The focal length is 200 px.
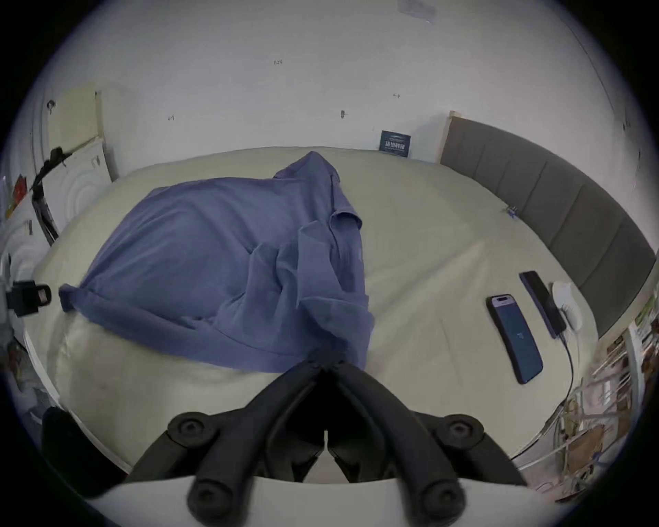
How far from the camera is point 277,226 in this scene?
304mm

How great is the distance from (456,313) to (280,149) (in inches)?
35.89

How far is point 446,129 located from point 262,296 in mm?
1230

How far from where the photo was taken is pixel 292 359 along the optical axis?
155 mm

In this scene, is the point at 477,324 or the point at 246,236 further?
the point at 246,236

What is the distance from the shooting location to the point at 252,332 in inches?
6.70

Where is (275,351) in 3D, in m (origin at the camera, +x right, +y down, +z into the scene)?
(-0.049, 0.078, 0.158)

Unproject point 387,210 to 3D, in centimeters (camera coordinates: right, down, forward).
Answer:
(12.2, -11.2, 38.8)

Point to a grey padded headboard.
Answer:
(552, 200)

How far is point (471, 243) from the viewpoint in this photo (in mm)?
329

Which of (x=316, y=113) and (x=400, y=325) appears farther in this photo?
(x=316, y=113)

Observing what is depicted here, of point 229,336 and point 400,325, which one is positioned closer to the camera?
point 229,336

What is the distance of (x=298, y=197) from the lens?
1.213 ft

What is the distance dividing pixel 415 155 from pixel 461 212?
76.2 centimetres

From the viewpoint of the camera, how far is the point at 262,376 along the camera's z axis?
15.9 centimetres

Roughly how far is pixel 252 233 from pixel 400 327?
0.247 m

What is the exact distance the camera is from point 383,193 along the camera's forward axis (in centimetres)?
45.3

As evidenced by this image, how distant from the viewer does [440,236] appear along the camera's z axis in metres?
0.338
